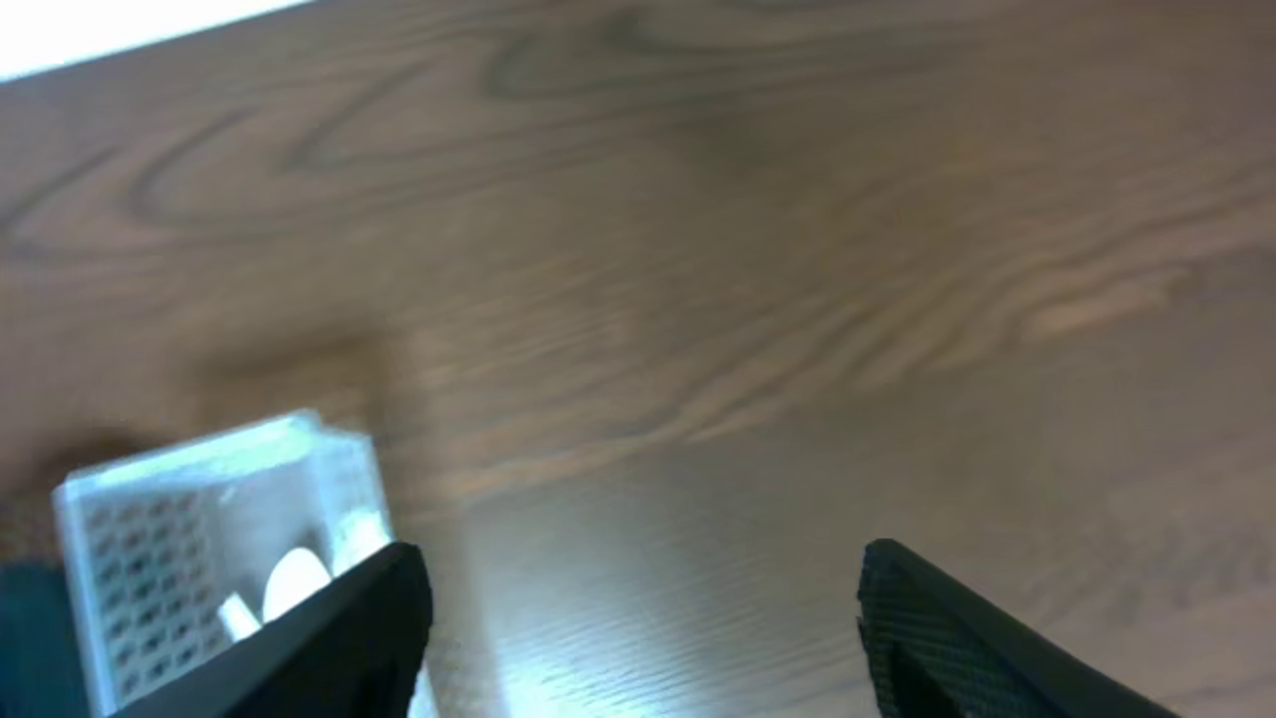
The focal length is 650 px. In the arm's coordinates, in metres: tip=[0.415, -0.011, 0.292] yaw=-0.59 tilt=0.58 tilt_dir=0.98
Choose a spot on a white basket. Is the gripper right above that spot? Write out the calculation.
White basket: pixel (184, 517)
Going straight down, the gripper lands at: (631, 491)
Gap right in the image ≈ -0.257 m
Gap up in the image ≈ -0.018 m
Image right, in the arm's axes = (cos(yaw), sin(yaw)) = (cos(-0.59), sin(-0.59)) = (0.831, -0.556)
Image up, in the arm's axes = (-sin(yaw), cos(yaw)) = (0.556, 0.831)
Move = gap right × image right + gap up × image up = -0.257 × (0.831, -0.556) + (-0.018) × (0.556, 0.831) = (-0.224, 0.128) m
Target = tip + move = (0.415, -0.011) + (-0.224, 0.128) = (0.191, 0.117) m
Length of the move = √((-0.224)² + 0.128²) = 0.258 m
Lined up (within 0.02 m)? 0.258 ≥ 0.02, so no
